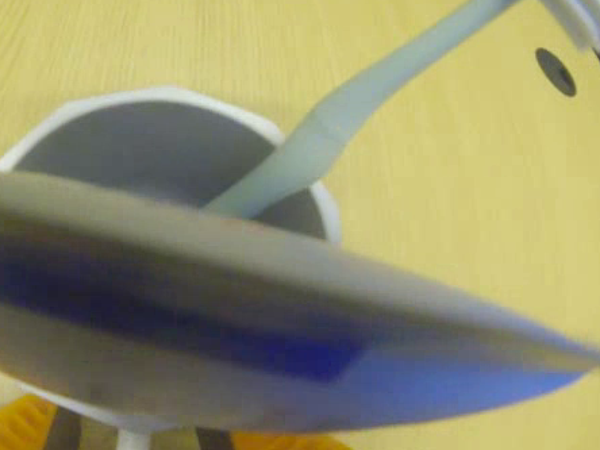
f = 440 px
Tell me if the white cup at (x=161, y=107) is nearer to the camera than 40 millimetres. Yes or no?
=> No.
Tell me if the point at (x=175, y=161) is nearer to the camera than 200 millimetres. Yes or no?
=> Yes.
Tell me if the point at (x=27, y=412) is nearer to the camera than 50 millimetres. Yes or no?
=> No.
